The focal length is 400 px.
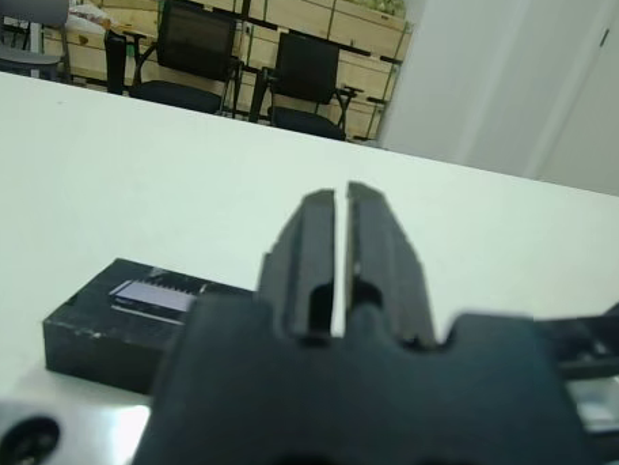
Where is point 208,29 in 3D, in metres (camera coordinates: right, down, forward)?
(-0.631, -1.273, 2.560)

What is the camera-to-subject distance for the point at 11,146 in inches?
14.80

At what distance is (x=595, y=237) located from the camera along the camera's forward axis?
0.532m

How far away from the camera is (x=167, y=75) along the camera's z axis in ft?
9.100

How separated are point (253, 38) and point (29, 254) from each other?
9.330 ft

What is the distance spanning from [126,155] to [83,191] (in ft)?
0.313

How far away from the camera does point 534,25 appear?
2494 mm

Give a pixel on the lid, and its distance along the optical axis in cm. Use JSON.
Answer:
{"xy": [149, 310], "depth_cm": 18.0}

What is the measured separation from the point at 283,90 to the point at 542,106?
5.944 ft

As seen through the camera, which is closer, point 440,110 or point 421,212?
point 421,212

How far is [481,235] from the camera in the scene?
44.1 centimetres

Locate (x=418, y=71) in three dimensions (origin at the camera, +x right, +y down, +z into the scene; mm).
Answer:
(754, -1112, 2714)

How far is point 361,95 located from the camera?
2965 mm

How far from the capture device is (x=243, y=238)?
0.319 meters

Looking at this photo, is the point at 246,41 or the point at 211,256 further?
the point at 246,41

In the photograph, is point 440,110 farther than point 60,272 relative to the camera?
Yes

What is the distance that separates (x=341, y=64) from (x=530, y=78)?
1.307 metres

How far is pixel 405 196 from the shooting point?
50.3 centimetres
